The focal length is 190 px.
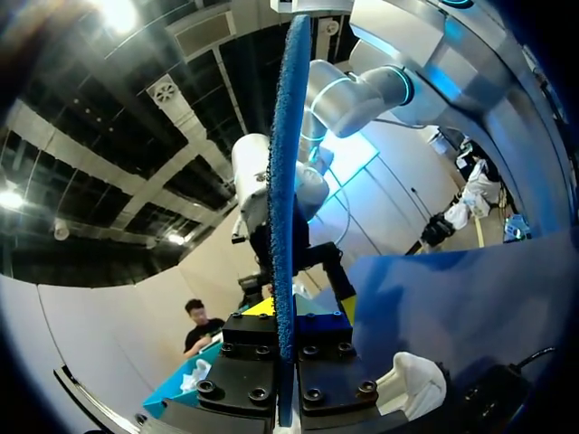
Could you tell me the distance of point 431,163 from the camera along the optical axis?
78.87 inches

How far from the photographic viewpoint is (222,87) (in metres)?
3.489

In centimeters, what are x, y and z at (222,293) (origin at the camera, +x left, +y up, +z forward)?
(88.2, -96.5, 234.1)

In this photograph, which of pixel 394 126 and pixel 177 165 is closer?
pixel 394 126

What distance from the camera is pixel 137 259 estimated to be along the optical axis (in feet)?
16.620

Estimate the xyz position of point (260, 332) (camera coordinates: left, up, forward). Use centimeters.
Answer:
(1.2, -4.7, 7.0)

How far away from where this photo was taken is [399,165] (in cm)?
207.9

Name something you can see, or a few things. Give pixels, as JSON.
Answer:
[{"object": "insole", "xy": [289, 198]}]

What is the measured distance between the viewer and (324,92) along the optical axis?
12.60 inches

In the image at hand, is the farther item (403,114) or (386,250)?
(386,250)

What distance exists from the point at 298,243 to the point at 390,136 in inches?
102.90

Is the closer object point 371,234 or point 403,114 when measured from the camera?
point 403,114

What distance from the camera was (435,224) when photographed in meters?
1.736

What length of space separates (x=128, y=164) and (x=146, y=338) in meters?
3.982

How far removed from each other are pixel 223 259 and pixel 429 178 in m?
2.948

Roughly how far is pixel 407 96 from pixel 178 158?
208.55 inches

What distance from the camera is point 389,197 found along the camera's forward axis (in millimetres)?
2072

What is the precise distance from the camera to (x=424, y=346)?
197 millimetres
